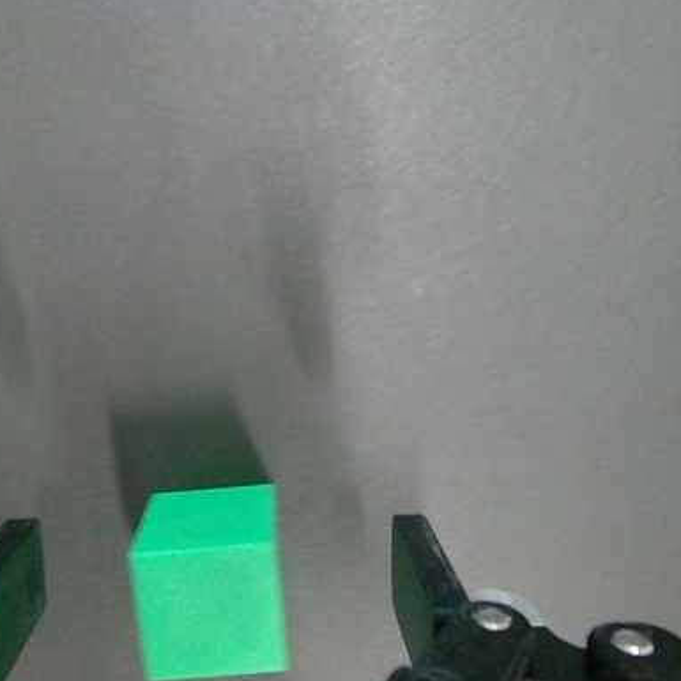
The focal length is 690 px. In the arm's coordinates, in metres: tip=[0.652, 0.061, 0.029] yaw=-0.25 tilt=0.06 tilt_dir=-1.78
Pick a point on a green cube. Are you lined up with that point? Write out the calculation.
Green cube: at (204, 558)
Going straight down, the gripper lands at: (218, 569)
Gap right in the image ≈ -0.003 m
Gap up in the image ≈ 0.004 m
Image right, in the arm's axes = (cos(yaw), sin(yaw)) = (cos(-0.25), sin(-0.25)) = (0.969, -0.247)
Image up, in the arm's axes = (-sin(yaw), cos(yaw)) = (0.247, 0.969)
Move = gap right × image right + gap up × image up = -0.003 × (0.969, -0.247) + 0.004 × (0.247, 0.969) = (-0.002, 0.005) m
Target = tip + move = (0.652, 0.061) + (-0.002, 0.005) = (0.650, 0.066) m
Distance to move = √((-0.002)² + 0.005²) = 0.005 m
Lined up (within 0.02 m)? 0.005 < 0.02, so yes
